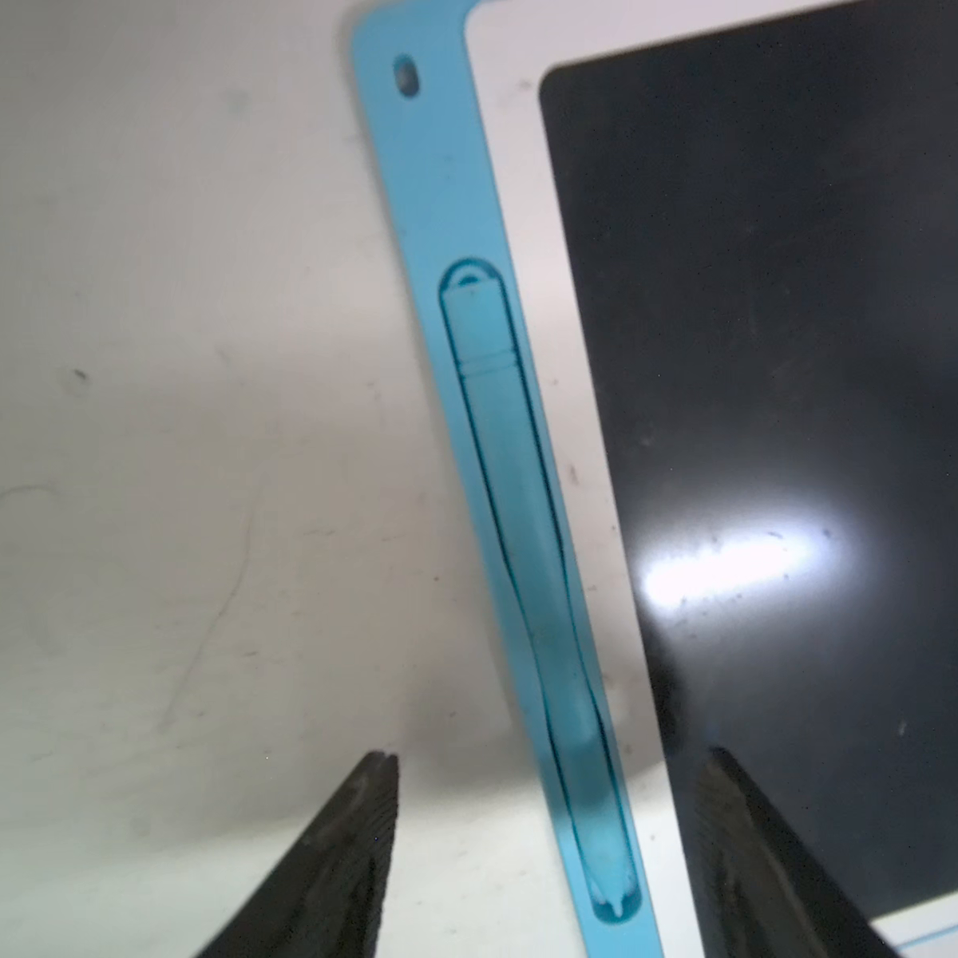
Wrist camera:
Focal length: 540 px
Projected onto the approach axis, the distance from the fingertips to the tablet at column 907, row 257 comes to 35 millimetres.
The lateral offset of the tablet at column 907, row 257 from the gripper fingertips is 61 millimetres right.
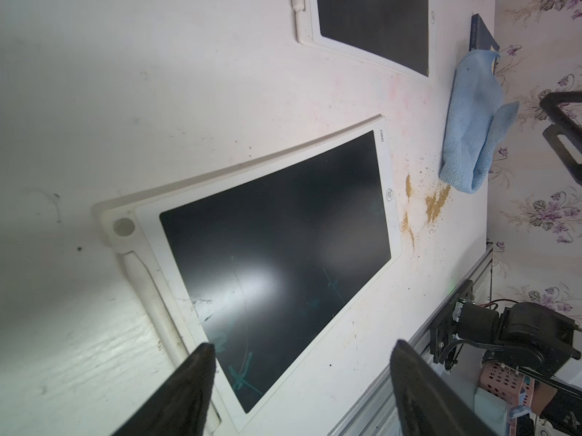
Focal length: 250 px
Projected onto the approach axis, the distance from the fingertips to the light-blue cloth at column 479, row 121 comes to 344 millimetres.
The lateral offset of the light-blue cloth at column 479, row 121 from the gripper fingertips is 277 millimetres right.
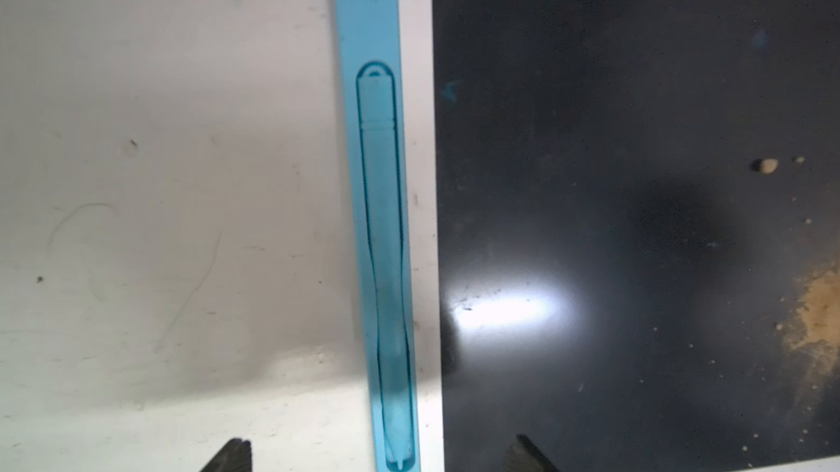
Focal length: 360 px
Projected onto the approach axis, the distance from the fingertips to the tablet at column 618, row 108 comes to 49 millimetres.
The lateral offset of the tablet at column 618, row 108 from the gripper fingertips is 70 millimetres right.
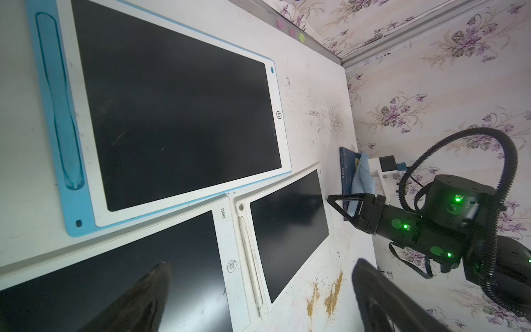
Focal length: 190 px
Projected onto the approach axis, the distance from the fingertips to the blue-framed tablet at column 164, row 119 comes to 128 millimetres.
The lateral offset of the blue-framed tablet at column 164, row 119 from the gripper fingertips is 100 millimetres left.
